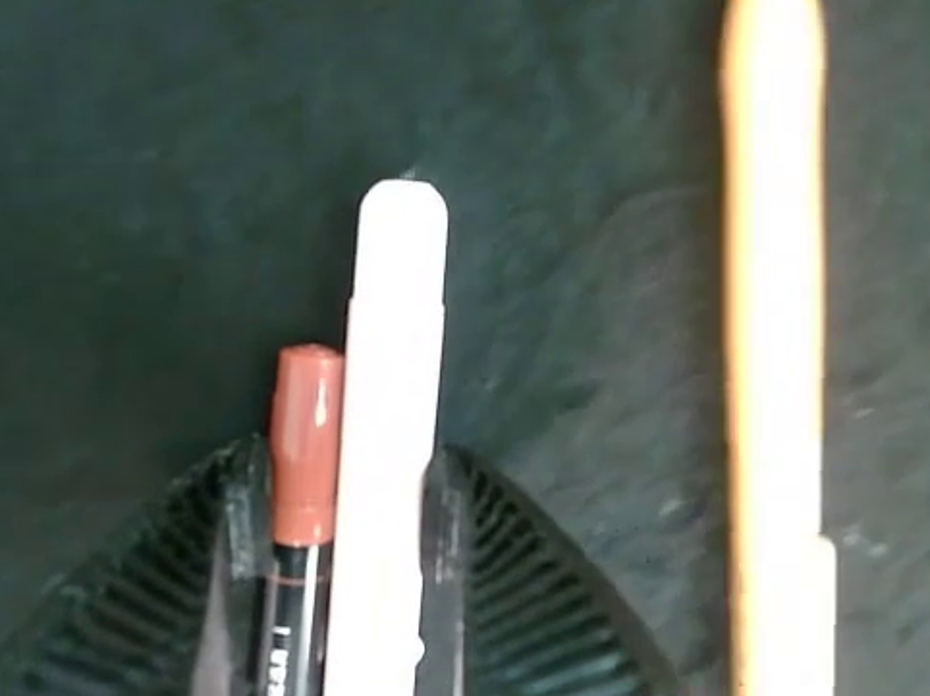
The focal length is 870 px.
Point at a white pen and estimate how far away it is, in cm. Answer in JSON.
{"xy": [392, 330], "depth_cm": 12.5}
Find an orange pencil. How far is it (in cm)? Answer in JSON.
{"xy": [772, 232], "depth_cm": 12.8}
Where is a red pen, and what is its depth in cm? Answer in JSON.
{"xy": [303, 444], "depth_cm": 12.2}
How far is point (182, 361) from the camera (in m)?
0.126
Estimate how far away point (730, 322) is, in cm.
13.6
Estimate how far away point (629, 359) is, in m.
0.136
